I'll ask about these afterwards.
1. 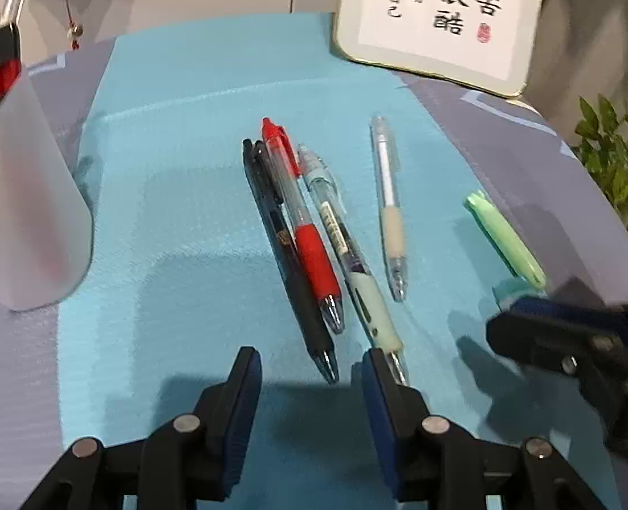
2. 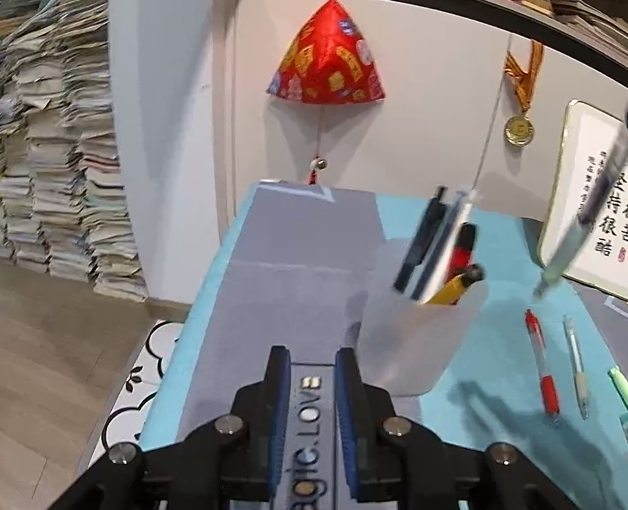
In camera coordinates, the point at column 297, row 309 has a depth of 30.2 cm.
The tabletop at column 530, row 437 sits 20.5 cm from the camera.
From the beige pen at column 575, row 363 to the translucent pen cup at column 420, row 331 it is 21.6 cm.
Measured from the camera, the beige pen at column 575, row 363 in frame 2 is 26.2 cm away.
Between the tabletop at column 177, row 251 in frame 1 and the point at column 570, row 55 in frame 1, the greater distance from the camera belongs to the point at column 570, row 55 in frame 1.
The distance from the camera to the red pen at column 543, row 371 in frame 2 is 25.4 cm.
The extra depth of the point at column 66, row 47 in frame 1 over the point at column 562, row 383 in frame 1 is 28.2 cm.
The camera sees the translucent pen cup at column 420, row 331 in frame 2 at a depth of 19.5 cm.
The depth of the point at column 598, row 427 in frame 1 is 12.3 cm.
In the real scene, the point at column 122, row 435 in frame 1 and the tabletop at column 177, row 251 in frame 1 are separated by 8.8 cm, point to point.
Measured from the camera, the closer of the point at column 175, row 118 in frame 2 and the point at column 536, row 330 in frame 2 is the point at column 536, row 330 in frame 2.
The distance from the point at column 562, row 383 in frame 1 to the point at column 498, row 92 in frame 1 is 27.0 cm.
